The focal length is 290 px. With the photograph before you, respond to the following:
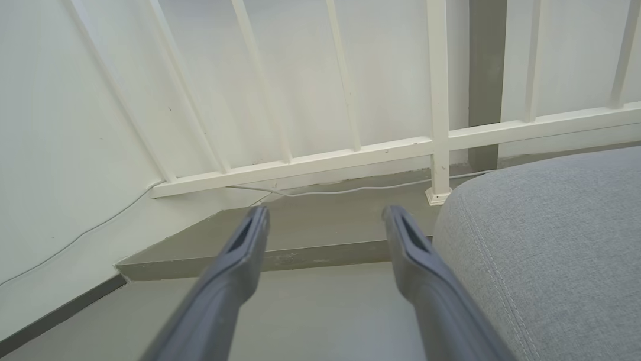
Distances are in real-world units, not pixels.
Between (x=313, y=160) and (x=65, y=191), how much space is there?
67.9 cm

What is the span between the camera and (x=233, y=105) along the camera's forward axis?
0.967m

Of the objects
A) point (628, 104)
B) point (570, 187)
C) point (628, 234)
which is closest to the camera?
point (628, 234)

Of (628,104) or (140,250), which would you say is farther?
(140,250)

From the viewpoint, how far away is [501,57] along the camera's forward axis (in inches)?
30.01

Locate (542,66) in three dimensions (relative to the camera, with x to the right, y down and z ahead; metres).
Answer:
(0.508, -0.260, 0.662)

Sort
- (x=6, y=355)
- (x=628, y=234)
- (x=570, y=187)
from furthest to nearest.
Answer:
1. (x=6, y=355)
2. (x=570, y=187)
3. (x=628, y=234)

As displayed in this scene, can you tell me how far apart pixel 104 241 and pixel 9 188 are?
0.264 m

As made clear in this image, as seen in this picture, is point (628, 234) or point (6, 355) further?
point (6, 355)

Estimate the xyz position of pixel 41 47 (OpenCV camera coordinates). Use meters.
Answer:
(-0.669, -0.321, 0.666)

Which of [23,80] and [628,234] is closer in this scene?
[628,234]

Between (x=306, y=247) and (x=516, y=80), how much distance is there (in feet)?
2.345

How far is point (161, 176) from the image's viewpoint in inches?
35.24

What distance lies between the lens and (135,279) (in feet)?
2.968

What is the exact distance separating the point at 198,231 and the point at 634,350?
3.227 feet

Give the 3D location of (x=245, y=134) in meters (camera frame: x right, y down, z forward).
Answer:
(-0.259, -0.159, 1.017)

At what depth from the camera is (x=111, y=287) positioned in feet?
2.915

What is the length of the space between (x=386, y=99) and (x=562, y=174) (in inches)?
24.49

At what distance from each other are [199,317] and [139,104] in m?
0.922

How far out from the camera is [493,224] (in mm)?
323

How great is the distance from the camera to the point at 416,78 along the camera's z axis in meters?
0.866

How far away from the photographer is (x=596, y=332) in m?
0.194

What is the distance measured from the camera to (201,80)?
90.6 centimetres
